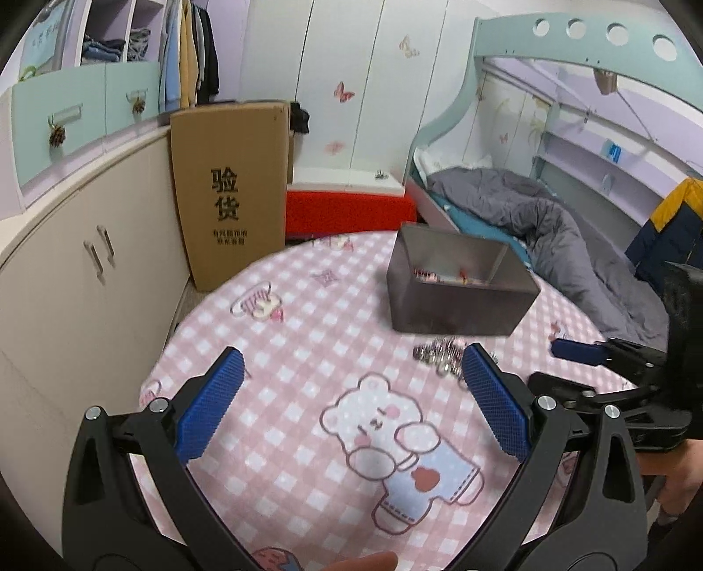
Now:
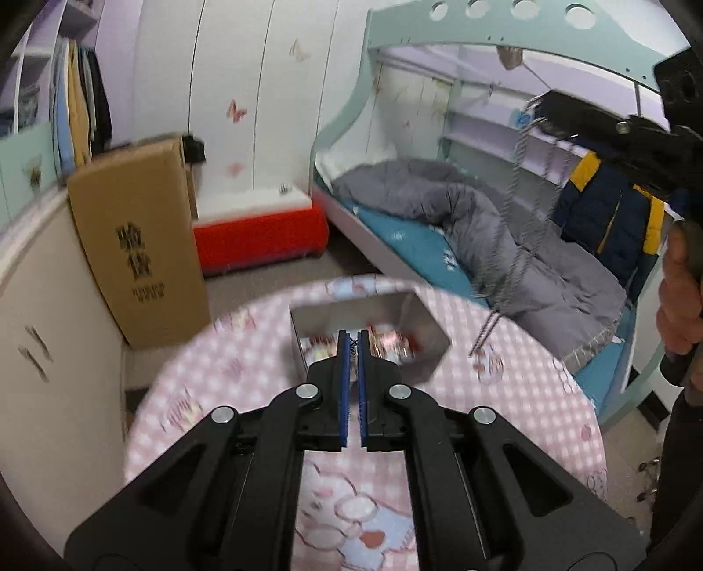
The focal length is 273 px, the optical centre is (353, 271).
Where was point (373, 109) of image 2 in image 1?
[475, 116]
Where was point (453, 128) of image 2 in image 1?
[548, 149]
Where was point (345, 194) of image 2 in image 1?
[439, 191]
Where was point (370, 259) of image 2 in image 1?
hidden
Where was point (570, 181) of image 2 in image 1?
[650, 220]
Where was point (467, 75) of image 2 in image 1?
[566, 98]
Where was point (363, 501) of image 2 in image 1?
[427, 431]
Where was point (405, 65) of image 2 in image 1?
[508, 78]
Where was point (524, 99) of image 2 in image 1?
[617, 131]
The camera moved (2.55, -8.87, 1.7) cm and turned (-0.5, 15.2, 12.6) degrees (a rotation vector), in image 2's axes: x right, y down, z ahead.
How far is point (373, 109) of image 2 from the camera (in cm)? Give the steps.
In image 1: (475, 116)
Lens distortion: too large to triangulate
Depth ≈ 163.8 cm
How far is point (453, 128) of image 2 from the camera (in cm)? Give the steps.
In image 1: (548, 149)
Lens distortion: too large to triangulate
Depth ≈ 196.0 cm
